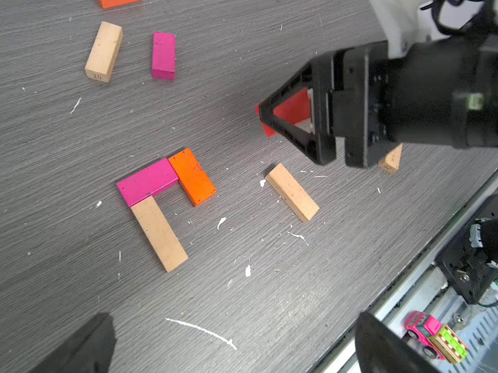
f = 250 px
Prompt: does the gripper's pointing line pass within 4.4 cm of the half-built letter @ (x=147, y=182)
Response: no

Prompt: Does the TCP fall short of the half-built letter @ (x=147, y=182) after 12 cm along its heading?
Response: yes

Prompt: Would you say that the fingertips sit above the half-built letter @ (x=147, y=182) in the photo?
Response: no

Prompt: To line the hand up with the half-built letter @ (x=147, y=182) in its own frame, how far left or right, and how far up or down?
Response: left by 8.7 cm / down by 3.0 cm

